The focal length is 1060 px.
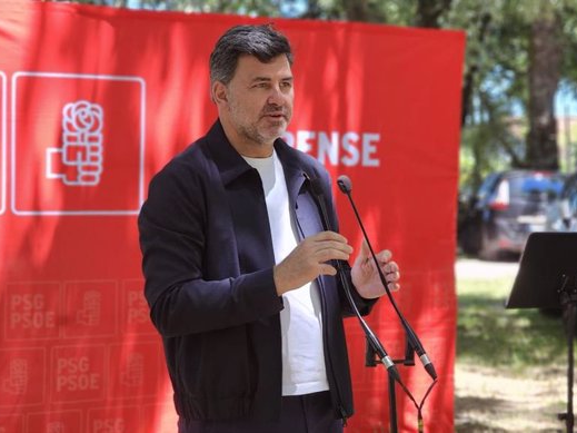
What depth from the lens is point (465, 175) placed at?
43.7m

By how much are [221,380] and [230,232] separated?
415 mm

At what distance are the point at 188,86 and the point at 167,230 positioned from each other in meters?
3.03

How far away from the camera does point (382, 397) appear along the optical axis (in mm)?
6166

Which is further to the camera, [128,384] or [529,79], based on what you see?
[529,79]

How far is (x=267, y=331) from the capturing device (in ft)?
9.83

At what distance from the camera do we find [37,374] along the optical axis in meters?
5.55

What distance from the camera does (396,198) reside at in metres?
6.16

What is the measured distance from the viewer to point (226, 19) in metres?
5.84

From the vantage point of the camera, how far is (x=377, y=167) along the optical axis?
6.12 m

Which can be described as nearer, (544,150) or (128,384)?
(128,384)

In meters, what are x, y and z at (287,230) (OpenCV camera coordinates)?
(0.00, 0.04, 3.14)

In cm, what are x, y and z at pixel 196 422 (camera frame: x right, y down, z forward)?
(-27, 59, 305)

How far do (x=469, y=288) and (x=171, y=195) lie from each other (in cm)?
1347

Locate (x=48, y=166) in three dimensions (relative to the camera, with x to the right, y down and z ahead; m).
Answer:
(-1.26, -0.26, 5.57)

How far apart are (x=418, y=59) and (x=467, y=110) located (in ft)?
74.5

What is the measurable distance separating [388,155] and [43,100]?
197 centimetres

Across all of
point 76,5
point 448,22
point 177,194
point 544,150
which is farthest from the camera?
point 544,150

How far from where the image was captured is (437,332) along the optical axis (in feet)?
20.6

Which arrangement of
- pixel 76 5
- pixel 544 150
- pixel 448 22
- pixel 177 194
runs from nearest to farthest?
pixel 177 194 → pixel 76 5 → pixel 448 22 → pixel 544 150

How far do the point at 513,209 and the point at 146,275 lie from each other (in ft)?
58.3

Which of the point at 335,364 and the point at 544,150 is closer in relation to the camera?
the point at 335,364

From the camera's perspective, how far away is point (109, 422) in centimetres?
574
